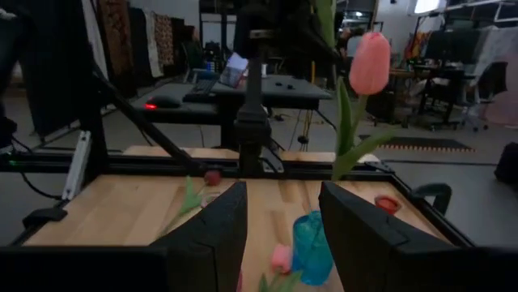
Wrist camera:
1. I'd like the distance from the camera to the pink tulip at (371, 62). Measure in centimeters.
That's 19.3 cm.
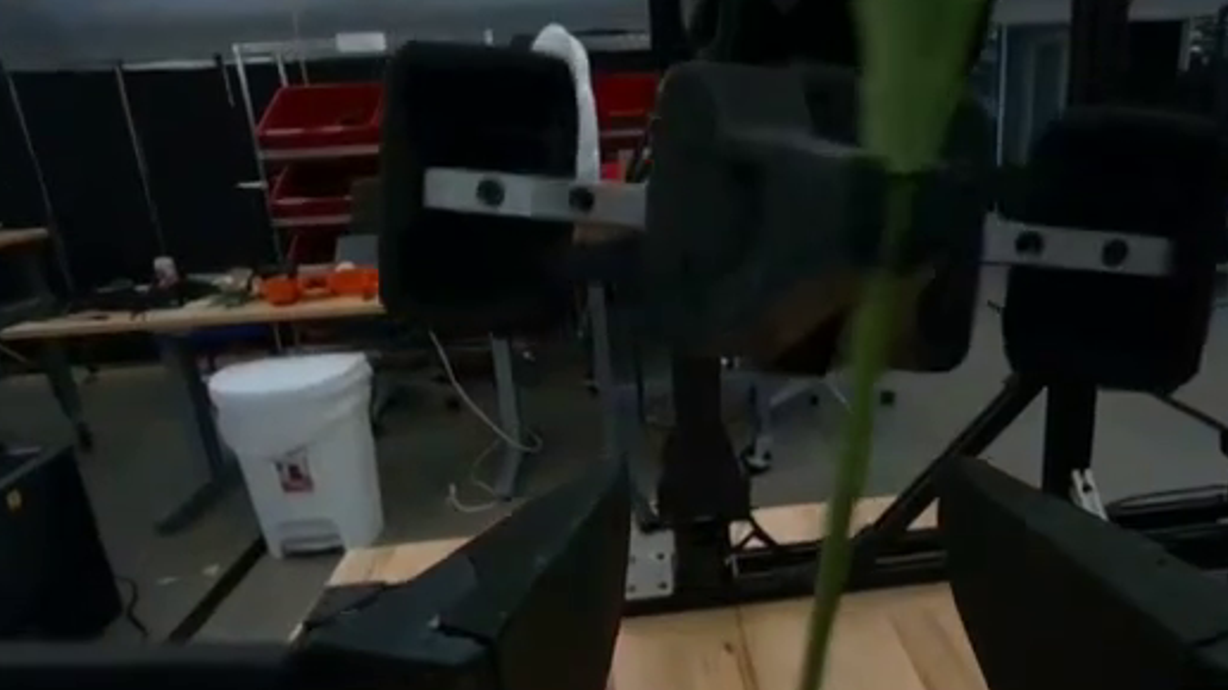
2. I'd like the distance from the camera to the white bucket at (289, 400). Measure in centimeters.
That's 225.8 cm.
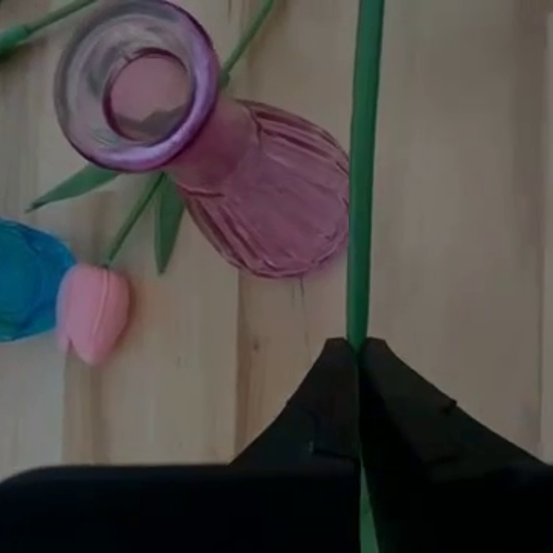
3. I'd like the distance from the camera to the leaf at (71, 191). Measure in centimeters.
That's 24.6 cm.
